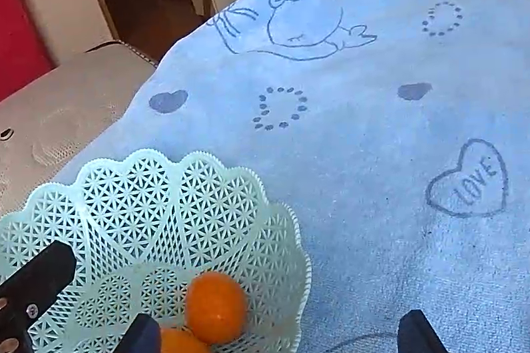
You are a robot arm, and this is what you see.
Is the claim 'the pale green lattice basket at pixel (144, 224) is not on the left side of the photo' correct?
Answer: No
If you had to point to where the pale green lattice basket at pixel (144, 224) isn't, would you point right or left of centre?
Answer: Right
